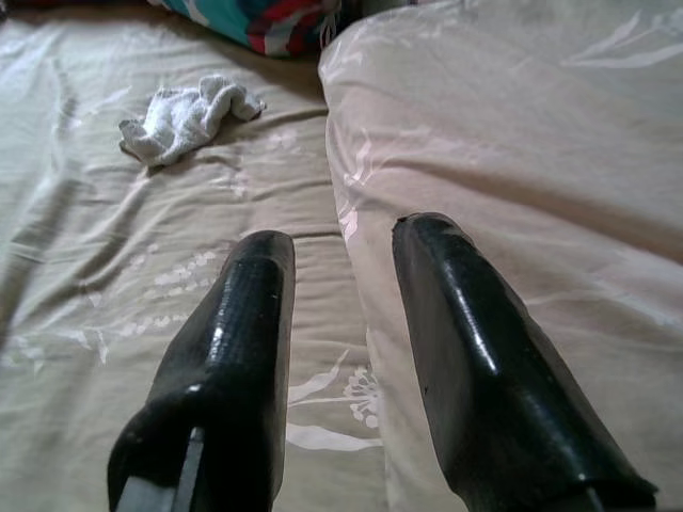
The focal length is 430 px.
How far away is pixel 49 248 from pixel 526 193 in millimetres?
466

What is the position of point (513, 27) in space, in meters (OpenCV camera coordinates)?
(0.172, -0.226, 0.430)

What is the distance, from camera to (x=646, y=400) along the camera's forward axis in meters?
0.204

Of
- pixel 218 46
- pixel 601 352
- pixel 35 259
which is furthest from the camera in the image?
pixel 218 46

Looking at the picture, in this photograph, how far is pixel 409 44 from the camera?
1.463ft

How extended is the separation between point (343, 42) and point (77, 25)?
584 millimetres

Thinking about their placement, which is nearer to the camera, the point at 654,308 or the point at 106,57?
the point at 654,308

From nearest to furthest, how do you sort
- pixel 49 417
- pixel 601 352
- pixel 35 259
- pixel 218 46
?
pixel 601 352
pixel 49 417
pixel 35 259
pixel 218 46

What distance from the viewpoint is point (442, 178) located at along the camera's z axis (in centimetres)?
31.3

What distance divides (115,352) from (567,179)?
15.12 inches

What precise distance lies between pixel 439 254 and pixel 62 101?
740 mm

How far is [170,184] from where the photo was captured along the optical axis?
50.9 centimetres

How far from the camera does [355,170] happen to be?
360mm

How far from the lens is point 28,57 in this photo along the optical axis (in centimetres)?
73.2

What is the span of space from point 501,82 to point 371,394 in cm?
28.4

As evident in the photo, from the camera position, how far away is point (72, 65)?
697 millimetres

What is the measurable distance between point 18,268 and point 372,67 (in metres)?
0.411

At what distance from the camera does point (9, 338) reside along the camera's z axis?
1.271 feet

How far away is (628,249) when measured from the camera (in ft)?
0.820

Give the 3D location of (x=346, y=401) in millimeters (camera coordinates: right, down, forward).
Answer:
(3, 109, 318)

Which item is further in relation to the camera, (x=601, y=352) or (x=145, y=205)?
(x=145, y=205)

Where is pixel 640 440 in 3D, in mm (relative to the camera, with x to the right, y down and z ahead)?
(135, 85, 196)

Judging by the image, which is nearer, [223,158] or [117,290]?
[117,290]
